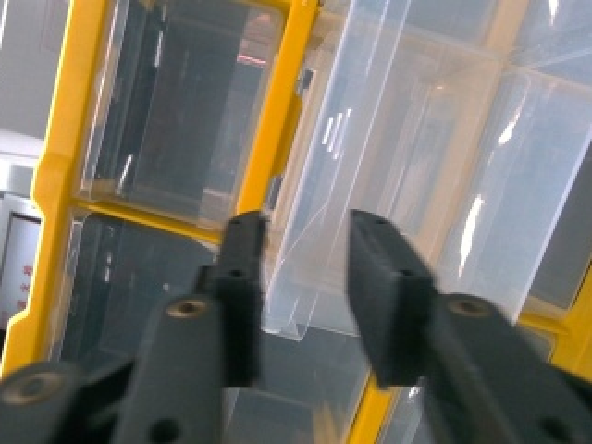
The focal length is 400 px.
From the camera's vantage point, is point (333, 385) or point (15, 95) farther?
point (15, 95)

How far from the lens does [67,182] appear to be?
0.186m

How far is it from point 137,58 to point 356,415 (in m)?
0.226

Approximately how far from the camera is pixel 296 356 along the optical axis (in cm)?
22.5

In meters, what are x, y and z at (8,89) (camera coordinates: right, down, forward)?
(-0.987, -0.454, 1.295)

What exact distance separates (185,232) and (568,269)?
20.6cm

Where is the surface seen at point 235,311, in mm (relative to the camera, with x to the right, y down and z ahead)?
(-12, 17, 75)

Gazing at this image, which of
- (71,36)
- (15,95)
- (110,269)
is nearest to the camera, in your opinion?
(71,36)

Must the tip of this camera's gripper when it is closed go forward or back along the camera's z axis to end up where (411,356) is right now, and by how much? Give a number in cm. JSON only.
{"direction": "back", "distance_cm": 3.4}

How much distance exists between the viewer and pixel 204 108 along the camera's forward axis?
0.203 meters

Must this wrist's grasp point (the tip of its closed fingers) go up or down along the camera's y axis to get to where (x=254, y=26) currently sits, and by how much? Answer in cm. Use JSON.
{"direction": "up", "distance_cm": 10.4}

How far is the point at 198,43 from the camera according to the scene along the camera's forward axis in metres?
0.197

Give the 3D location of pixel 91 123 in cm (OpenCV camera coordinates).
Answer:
(-9.9, -4.8, 18.6)

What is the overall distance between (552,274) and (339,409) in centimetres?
13.9

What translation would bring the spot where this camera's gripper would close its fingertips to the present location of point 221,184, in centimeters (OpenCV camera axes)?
(-4.0, -2.7, 9.5)

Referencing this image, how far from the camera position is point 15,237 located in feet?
4.338

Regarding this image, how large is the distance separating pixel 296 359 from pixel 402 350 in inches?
6.14

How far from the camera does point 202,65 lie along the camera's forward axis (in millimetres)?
199

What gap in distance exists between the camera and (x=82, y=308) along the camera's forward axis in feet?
0.678

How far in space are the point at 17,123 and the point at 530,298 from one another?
1592 millimetres

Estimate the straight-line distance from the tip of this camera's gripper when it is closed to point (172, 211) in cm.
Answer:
11.6

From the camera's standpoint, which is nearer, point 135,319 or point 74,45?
point 74,45

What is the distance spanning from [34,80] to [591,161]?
1580 mm

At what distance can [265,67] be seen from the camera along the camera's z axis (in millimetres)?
201

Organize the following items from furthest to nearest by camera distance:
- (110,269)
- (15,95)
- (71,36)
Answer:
(15,95)
(110,269)
(71,36)

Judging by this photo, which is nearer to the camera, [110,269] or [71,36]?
[71,36]

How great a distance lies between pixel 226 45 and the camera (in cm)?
19.7
